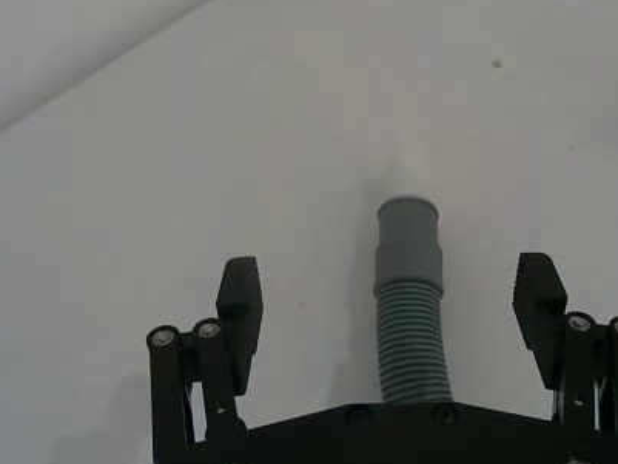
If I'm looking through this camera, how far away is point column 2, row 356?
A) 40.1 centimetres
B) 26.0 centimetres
B
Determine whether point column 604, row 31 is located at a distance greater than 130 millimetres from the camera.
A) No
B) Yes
B
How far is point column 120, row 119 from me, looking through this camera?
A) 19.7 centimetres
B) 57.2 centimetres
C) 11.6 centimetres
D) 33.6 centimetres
D
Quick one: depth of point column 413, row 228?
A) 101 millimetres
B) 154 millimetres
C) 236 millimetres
C
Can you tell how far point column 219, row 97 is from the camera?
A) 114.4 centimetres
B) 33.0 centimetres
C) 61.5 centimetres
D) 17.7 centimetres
B
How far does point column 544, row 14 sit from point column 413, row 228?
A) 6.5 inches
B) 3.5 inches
A
